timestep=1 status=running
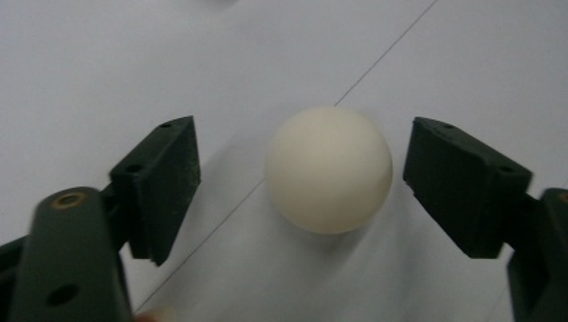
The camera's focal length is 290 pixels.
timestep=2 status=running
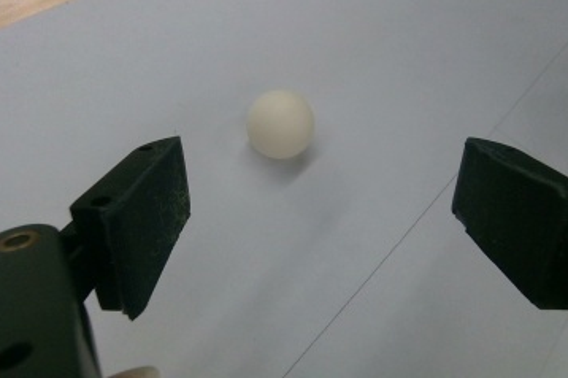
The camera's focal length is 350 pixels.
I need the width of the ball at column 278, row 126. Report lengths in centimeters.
3.8
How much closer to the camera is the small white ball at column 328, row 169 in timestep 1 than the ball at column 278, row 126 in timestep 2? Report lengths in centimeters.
11.0
